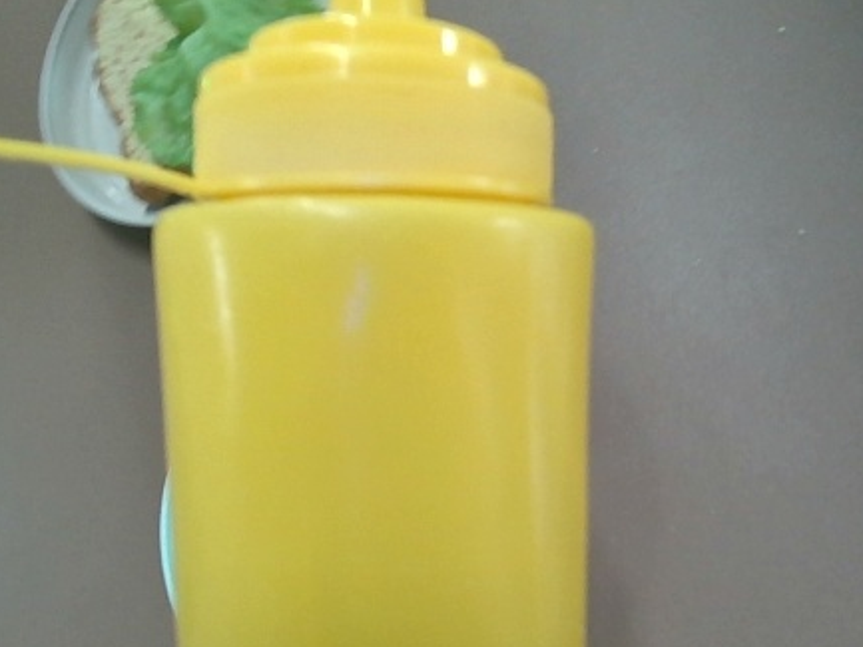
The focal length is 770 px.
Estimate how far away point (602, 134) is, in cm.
36.7
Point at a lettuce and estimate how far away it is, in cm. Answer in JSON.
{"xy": [218, 16], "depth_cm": 39.4}
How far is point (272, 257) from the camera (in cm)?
7.2
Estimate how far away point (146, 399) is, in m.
0.42
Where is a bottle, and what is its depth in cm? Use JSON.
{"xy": [371, 514], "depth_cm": 7.6}
